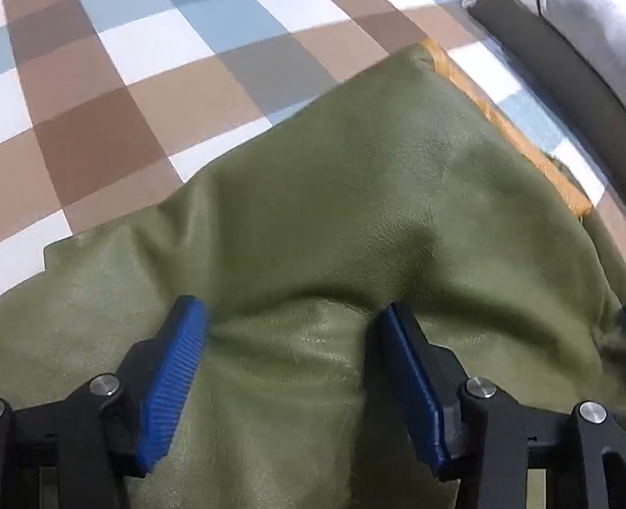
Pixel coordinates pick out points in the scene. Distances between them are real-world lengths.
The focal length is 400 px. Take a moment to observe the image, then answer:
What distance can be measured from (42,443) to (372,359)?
0.089 m

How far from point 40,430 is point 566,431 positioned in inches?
4.12

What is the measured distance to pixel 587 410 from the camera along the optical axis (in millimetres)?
68

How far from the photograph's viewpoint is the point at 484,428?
6.7 cm

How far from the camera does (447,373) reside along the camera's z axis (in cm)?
8.8

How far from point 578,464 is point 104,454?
8.4 cm

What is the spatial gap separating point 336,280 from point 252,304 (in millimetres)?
26

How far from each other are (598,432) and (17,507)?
0.356 feet

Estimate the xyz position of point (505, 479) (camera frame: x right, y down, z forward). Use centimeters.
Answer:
(3.2, 3.7, 5.5)

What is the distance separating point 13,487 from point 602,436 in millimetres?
110

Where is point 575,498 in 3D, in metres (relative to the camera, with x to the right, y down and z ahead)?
(0.047, 0.045, 0.053)

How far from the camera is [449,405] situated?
7.7 centimetres

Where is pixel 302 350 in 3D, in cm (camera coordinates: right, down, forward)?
(-0.3, 2.7, 11.5)

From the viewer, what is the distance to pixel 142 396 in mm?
74

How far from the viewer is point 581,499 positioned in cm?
5.1

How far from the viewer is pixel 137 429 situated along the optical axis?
0.067 metres

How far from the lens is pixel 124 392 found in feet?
0.239

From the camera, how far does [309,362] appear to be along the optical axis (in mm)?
114
